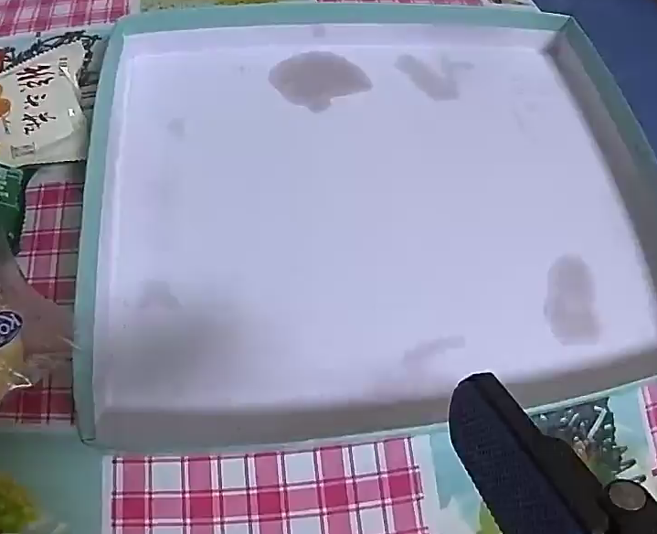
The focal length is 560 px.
Input: Need depth of point (37, 288) from the camera. No need to be exact. Use a full sentence.
Output: In this image, the depth of point (37, 288) is roughly 23 cm.
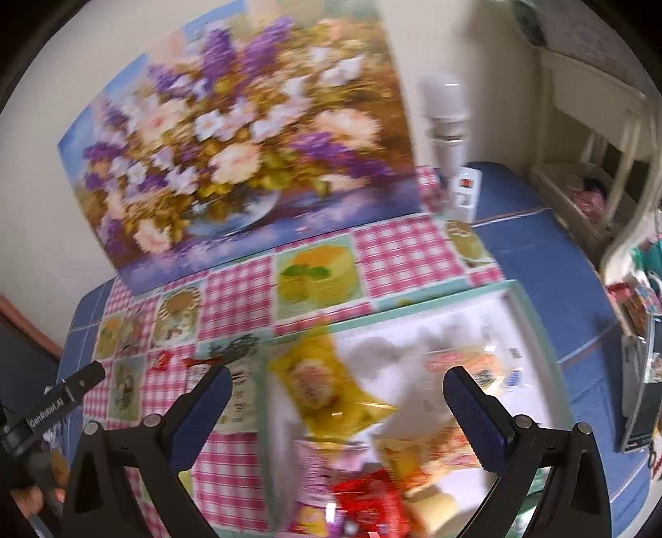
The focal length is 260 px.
Input: Need depth of point (508, 465) from the camera. No need to be exact. Use a full sentence.
Output: In this image, the depth of point (508, 465) is roughly 4 cm.
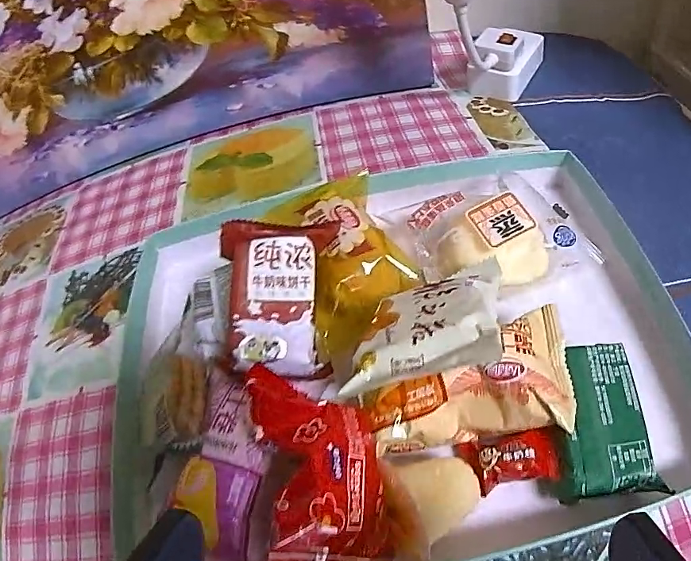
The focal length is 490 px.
Input: Need depth of point (457, 212) from the camera. No need to be exact. Use a full sentence.
Output: In this image, the depth of point (457, 212) is roughly 25 cm.
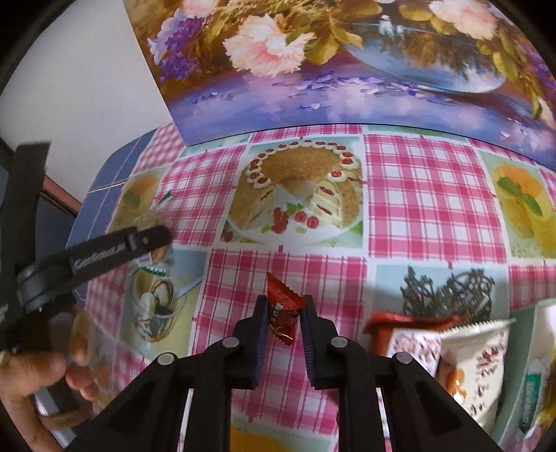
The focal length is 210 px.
Input: Need depth of point (251, 131) from the camera. No need to be exact. Use a full sentence.
Output: In this image, the depth of point (251, 131) is roughly 22 cm.
